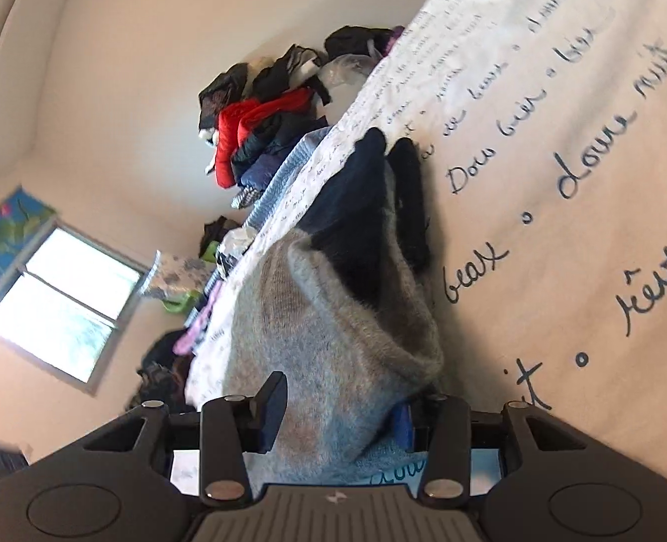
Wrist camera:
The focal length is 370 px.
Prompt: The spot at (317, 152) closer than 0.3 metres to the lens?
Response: No.

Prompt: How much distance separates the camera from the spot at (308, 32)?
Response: About 2.02 metres.

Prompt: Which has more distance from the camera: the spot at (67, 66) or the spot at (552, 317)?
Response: The spot at (67, 66) is the farther one.

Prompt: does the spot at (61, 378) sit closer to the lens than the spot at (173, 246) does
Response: Yes.

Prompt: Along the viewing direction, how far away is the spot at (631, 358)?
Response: Looks like 0.08 metres.

